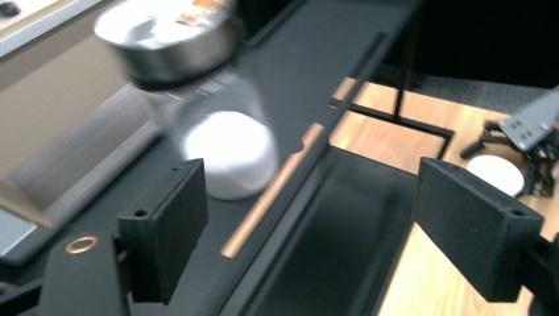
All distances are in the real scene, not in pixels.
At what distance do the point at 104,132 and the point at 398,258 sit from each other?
2.093 meters

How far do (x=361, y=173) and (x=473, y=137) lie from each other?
8.99 inches

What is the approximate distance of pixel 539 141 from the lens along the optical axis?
453mm

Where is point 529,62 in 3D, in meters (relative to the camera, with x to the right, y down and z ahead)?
(1.190, -0.458, 1.354)

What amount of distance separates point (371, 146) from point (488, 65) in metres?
1.332

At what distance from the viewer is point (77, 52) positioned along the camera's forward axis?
4.626 ft

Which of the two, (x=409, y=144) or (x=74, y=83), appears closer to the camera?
(x=409, y=144)

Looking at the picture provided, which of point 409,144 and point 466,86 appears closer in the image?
point 409,144

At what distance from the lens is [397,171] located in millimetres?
514

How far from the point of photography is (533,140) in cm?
44.7

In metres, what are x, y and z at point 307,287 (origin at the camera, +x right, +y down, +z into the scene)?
(0.041, 0.187, 0.413)

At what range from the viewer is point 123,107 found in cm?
209.9

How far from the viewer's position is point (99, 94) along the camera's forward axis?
157.7 centimetres

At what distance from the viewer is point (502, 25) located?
1.301 metres

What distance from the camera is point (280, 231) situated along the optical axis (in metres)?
0.475

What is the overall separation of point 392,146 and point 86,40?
156.7cm

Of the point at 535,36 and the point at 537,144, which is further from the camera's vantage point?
the point at 535,36
